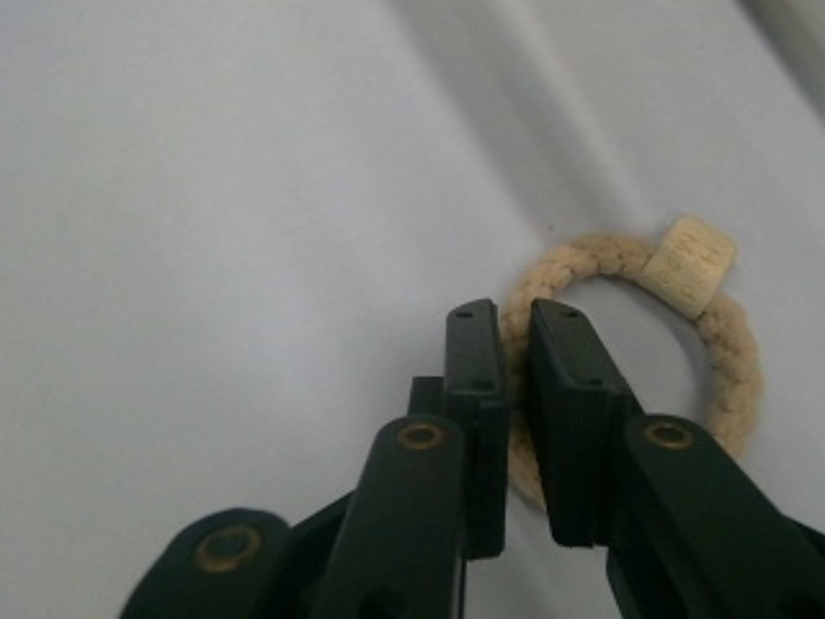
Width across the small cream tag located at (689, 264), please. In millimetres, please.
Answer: 13 millimetres
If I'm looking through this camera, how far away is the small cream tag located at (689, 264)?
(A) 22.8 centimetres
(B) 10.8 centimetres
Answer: B
